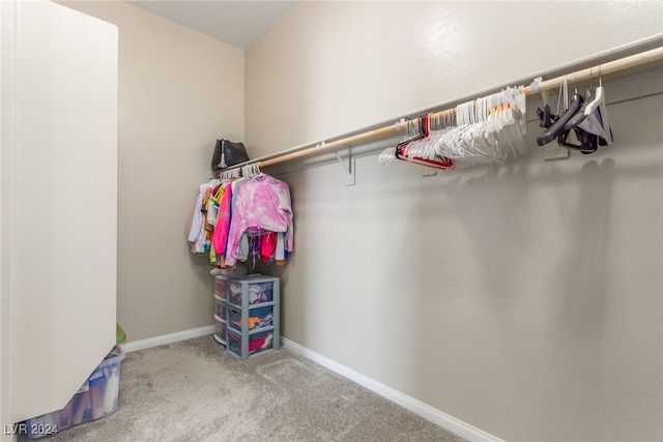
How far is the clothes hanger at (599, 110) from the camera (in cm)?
102.0
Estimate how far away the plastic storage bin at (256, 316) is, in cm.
249.0
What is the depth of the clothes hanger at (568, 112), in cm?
98.2
